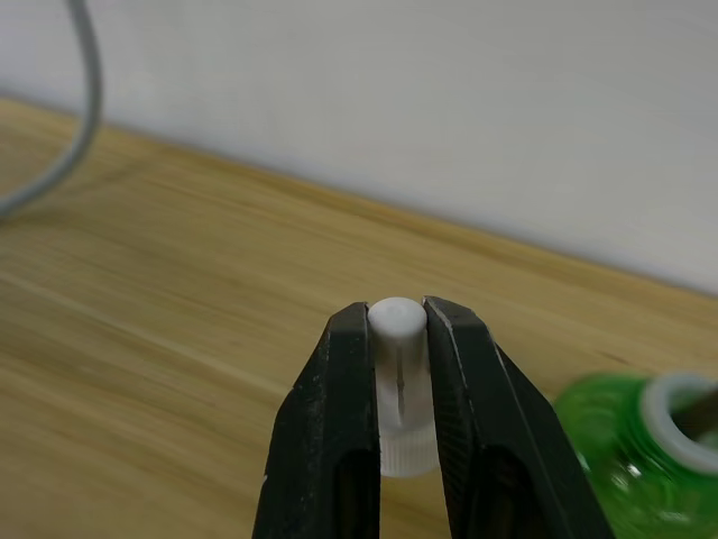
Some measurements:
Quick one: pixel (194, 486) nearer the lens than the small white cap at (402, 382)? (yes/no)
no
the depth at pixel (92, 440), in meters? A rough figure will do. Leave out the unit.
0.15
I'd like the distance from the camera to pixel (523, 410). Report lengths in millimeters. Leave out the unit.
65
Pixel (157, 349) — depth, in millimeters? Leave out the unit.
177
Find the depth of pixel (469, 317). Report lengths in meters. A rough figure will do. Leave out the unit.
0.08
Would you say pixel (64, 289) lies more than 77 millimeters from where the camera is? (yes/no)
yes
